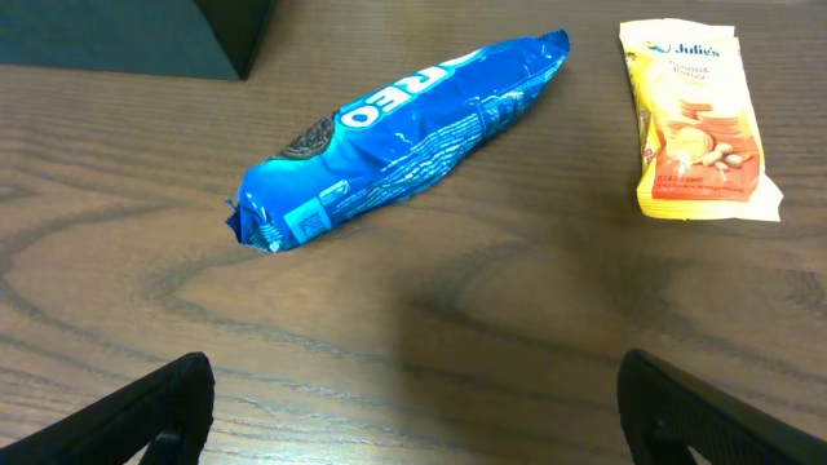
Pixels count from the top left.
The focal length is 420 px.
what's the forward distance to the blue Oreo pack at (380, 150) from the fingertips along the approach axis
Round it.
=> Around 12 cm to go.
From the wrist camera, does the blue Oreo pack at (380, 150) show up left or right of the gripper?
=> That's left.
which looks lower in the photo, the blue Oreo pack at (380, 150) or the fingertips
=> The fingertips are lower in the photo.
